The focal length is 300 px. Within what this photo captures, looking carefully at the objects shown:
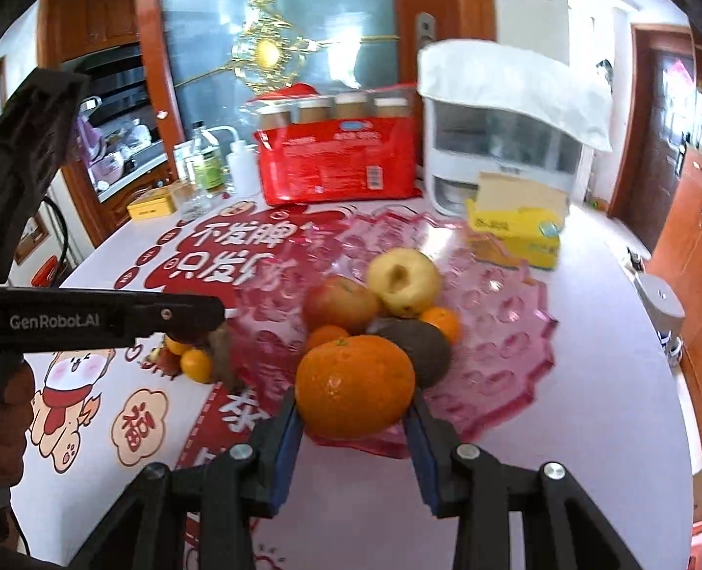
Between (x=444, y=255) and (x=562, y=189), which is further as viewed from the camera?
(x=562, y=189)

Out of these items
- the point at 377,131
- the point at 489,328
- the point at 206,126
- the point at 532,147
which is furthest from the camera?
the point at 206,126

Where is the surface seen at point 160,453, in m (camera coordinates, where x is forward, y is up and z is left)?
(0.202, -0.149, 0.178)

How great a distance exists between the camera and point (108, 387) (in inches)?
10.21

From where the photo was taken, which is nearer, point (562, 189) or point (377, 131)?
point (562, 189)

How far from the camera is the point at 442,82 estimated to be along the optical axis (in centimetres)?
31.7

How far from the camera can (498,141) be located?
0.369m

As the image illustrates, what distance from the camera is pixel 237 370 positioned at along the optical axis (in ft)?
0.623

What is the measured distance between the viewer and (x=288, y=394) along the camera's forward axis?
0.108 m

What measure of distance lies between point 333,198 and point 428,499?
0.517m

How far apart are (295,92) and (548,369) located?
0.553 meters

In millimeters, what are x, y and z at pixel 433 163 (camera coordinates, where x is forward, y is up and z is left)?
(422, 188, -124)

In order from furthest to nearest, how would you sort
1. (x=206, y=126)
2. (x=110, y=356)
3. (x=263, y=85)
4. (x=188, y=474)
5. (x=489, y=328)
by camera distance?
(x=206, y=126)
(x=263, y=85)
(x=110, y=356)
(x=489, y=328)
(x=188, y=474)

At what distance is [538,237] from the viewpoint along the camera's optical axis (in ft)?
1.076

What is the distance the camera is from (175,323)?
4.24 inches

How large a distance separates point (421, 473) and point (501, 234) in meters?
0.337

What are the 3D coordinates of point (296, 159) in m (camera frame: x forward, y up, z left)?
(0.489, 0.223, 0.094)

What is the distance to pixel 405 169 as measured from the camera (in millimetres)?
499

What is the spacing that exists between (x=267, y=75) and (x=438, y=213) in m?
0.505

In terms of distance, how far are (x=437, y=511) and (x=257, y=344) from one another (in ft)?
0.631

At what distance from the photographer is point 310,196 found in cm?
53.1

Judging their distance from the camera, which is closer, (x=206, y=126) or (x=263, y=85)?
(x=263, y=85)

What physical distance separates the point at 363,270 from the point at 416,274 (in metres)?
0.084
